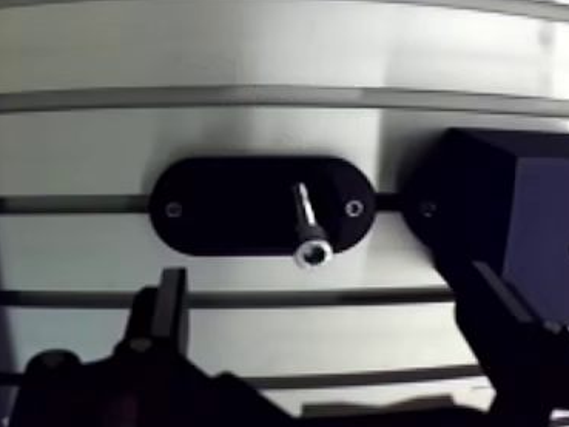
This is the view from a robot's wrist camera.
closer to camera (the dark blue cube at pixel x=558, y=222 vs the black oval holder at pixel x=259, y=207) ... The dark blue cube
